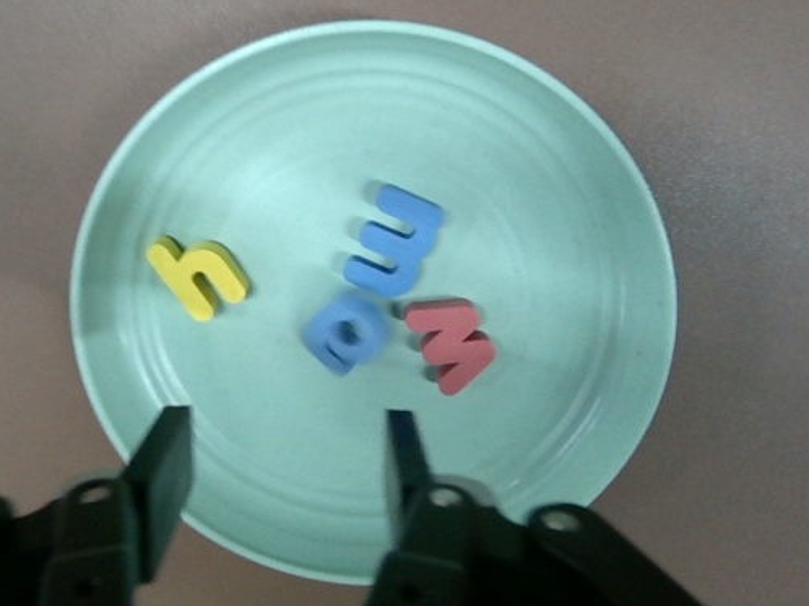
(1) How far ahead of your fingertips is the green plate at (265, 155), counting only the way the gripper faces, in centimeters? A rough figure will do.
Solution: 6 cm
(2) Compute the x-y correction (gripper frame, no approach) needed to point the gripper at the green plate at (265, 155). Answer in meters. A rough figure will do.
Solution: Left by 0.01 m, up by 0.08 m
